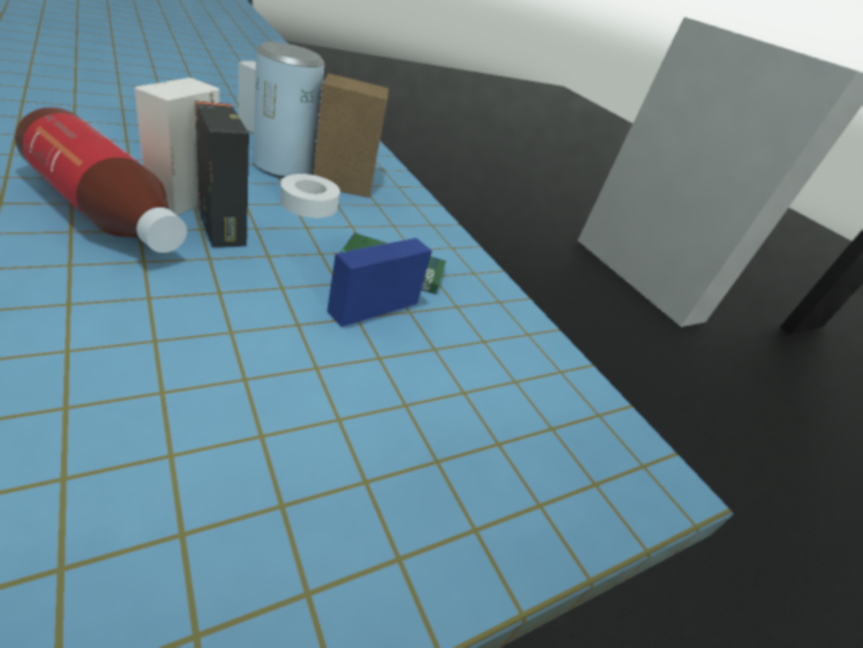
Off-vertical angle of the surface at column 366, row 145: 0°
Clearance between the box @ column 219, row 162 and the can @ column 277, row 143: 9.4 centimeters
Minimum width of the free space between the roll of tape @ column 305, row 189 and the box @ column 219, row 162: 5.1 centimeters
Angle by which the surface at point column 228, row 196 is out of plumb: 0°
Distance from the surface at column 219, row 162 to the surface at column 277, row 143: 16.2 centimeters
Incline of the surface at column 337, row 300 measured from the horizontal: 90°
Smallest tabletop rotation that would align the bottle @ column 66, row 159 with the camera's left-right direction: 39°
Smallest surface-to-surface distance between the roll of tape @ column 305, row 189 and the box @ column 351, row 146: 1.4 centimeters
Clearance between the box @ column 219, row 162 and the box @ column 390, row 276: 10.6 centimeters
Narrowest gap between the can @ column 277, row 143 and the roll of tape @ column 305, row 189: 2.5 centimeters
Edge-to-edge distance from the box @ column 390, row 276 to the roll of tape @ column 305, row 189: 13.4 centimeters
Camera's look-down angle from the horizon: 36°
